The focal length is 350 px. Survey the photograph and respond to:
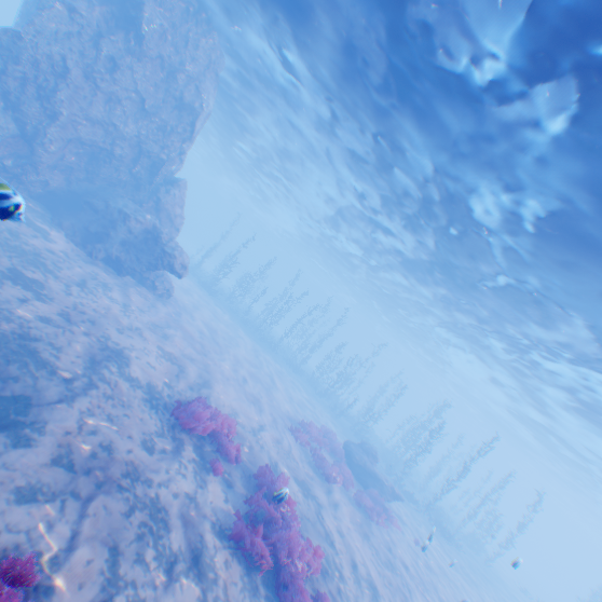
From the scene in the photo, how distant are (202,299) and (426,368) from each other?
45.2 m

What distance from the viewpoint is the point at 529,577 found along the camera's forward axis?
4538 cm

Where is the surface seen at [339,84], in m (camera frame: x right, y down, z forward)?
(1.53, -8.83, 14.23)

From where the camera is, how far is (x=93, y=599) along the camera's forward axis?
4639 millimetres

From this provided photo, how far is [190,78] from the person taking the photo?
18.3 meters

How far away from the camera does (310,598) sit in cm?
763

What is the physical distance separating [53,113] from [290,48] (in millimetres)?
10507

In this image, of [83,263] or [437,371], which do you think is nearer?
[83,263]

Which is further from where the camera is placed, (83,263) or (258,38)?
(258,38)

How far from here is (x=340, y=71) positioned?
1353cm

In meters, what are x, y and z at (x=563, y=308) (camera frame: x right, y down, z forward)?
(11.29, 0.31, 15.34)

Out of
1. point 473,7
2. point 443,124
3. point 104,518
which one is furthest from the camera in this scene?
point 443,124

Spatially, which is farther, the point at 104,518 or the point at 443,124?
the point at 443,124

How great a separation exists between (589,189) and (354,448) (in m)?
17.2

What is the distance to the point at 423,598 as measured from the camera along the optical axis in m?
13.5

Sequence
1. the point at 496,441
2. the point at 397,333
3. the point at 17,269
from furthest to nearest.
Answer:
the point at 496,441 > the point at 397,333 > the point at 17,269

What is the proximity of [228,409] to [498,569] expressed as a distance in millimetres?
35182

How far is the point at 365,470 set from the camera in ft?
66.8

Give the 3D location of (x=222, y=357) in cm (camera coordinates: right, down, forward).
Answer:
(-444, 320, 1924)

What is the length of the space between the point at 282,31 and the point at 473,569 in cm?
3378

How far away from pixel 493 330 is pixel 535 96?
57.9 feet

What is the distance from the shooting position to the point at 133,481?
22.5ft

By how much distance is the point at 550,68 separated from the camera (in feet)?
26.5
